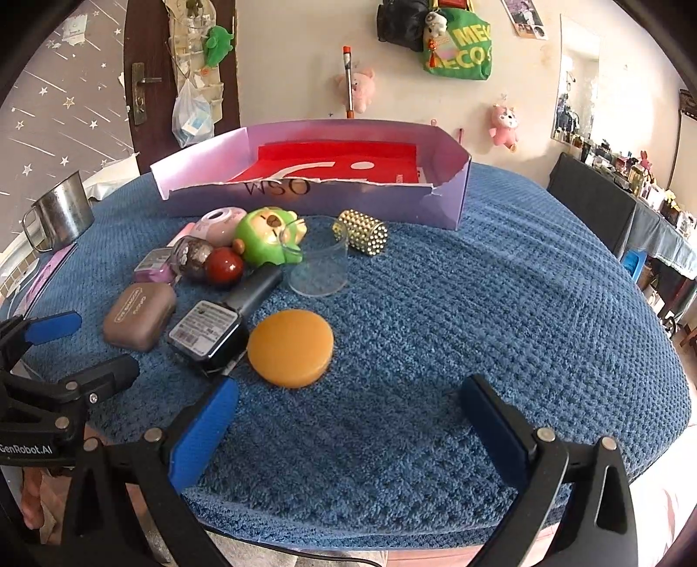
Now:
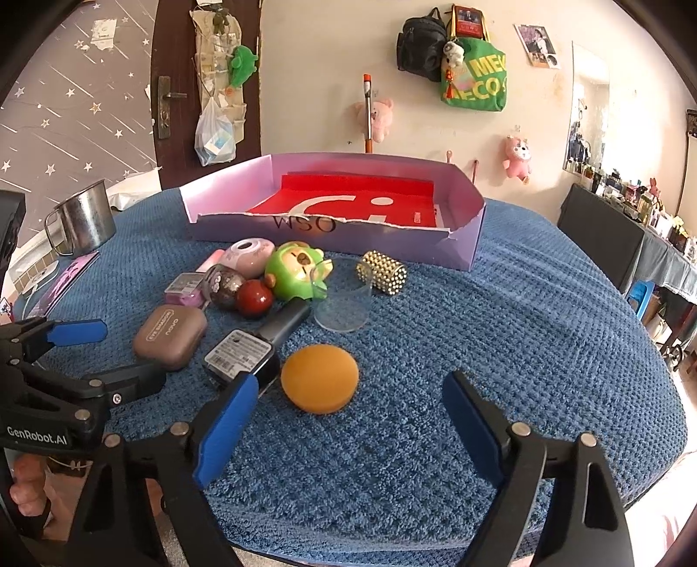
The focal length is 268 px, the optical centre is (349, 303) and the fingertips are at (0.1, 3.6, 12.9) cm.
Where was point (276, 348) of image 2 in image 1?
[244, 317]
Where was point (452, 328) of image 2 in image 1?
[440, 288]
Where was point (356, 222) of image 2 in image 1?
[331, 182]
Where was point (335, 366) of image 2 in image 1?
[309, 334]
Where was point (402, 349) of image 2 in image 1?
[385, 312]
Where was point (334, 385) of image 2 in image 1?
[308, 355]
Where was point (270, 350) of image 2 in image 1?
[236, 319]
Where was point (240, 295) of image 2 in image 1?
[209, 265]
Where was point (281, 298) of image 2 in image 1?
[252, 265]
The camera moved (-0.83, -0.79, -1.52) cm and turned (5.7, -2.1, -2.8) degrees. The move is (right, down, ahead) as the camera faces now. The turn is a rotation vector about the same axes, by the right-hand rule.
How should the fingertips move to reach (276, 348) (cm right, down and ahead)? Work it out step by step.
In image 1: (244, 317)
Lens distortion: too large to triangulate
Depth ~ 14.0 cm
Right of the camera ~ -4.0 cm
Down from the camera ~ 2.5 cm
Offset = (right, down, depth) - fingertips = (-4.0, 2.5, 14.0) - (0.1, 3.6, 12.9) = (-4.1, -1.1, 1.1) cm
Between the fingers? maybe
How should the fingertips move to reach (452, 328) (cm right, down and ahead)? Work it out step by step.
In image 1: (440, 288)
Lens distortion: small
Corrected for the turn = (440, 288) rotated by (-5.7, 2.1, 2.8) degrees = (451, 319)
Shift in y = 319 - 328 = -9 px, too small to triangulate
Depth ~ 17.5 cm
Right of the camera ~ 7.2 cm
Down from the camera ~ 1.8 cm
Offset = (right, down, depth) - fingertips = (7.2, 1.8, 17.5) - (0.1, 3.6, 12.9) = (7.1, -1.8, 4.6) cm
Between the fingers? no
